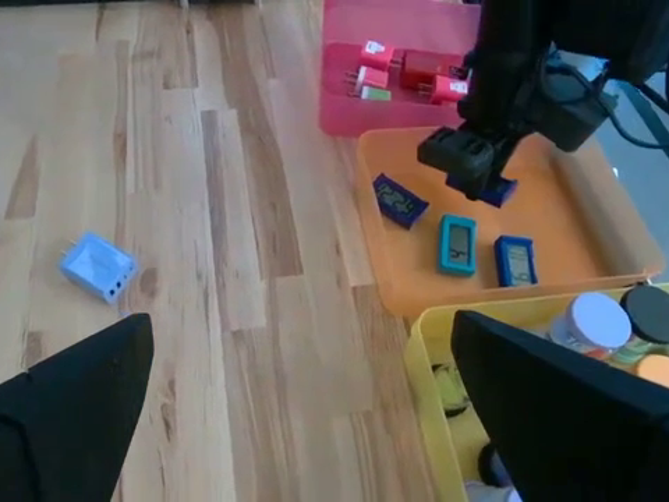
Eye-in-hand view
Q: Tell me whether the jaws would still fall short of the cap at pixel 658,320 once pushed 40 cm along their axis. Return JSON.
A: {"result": false}
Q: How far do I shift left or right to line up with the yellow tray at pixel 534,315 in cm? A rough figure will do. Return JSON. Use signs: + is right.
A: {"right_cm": 23}
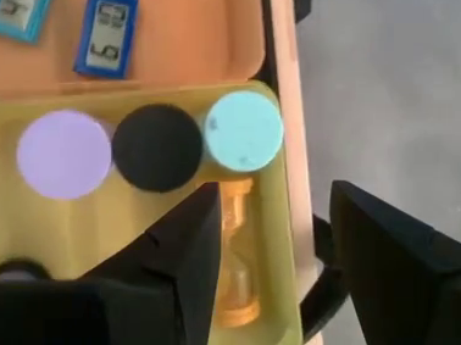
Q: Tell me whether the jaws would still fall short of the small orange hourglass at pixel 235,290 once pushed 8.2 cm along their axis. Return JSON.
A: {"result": true}
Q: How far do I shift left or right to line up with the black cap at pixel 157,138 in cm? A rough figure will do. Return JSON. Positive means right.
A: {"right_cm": -6}
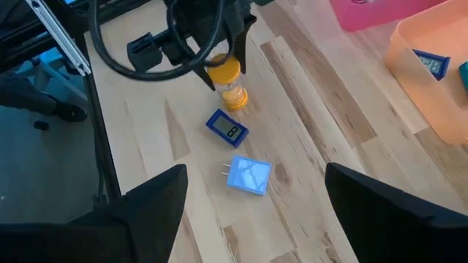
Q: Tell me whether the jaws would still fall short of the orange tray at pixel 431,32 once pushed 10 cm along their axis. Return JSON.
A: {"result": true}
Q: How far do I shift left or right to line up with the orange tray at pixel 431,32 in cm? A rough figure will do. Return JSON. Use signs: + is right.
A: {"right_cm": 30}
